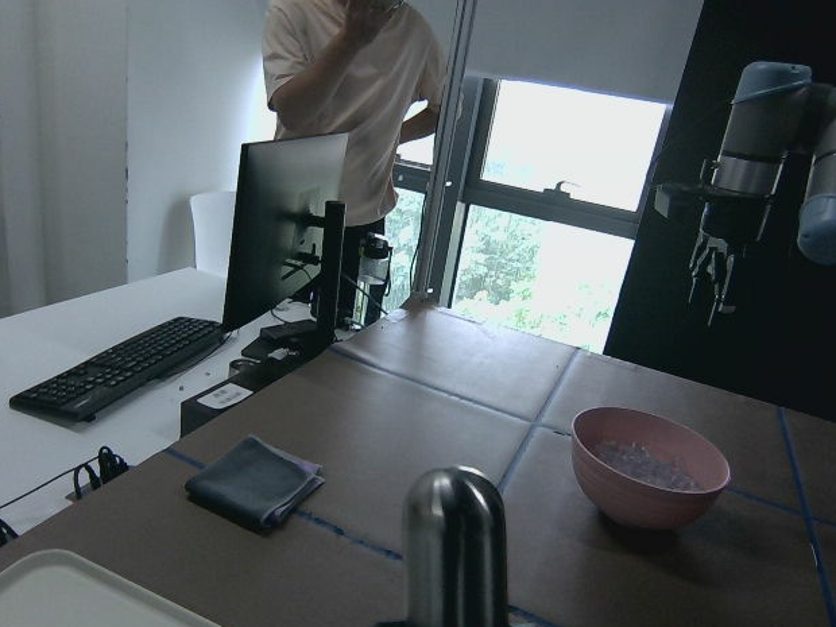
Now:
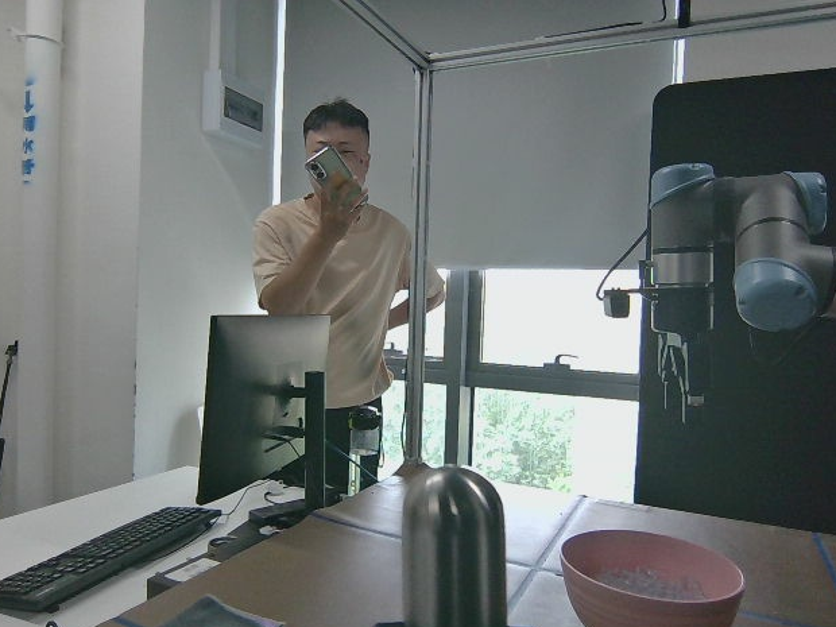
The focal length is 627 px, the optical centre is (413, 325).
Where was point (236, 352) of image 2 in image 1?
[263, 180]
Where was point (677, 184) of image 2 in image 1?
[770, 85]
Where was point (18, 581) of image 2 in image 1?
[53, 390]
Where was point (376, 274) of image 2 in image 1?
[395, 83]
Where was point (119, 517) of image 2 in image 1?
[132, 320]
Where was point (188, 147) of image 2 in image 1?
out of view
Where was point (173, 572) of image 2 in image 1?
[204, 397]
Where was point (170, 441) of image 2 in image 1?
[163, 229]
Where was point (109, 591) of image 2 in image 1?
[139, 402]
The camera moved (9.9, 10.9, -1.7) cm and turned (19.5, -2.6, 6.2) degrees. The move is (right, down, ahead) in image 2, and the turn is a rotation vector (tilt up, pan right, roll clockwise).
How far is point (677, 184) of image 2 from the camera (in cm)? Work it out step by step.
Match in image 1: (770, 85)
Lens distortion: small
Corrected for the turn = (770, 85) rotated by (-19.5, 2.6, -6.2) degrees = (764, 270)
Shift in x = 764 - 677 = 87 px
Pixels from centre = 764 - 413 = 351 px
Depth = (focal length · move right - pixels from centre · move ahead) / shift = (627 · 9.9 - 351 · (-1.7)) / 87 = (6207.3 - (-596.7)) / 87 = 6804 / 87 = 78.2 cm
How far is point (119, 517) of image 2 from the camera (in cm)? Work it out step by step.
Match in image 1: (132, 320)
Lens distortion: small
Corrected for the turn = (132, 320) rotated by (-19.5, 2.6, -6.2) degrees = (162, 570)
Shift in y = 570 - 517 = 53 px
Pixels from centre = 570 - 325 = 245 px
Depth = (focal length · move down - pixels from centre · move ahead) / shift = (627 · 10.9 - 245 · (-1.7)) / 53 = (6834.3 - (-416.5)) / 53 = 7250.8 / 53 = 136.8 cm
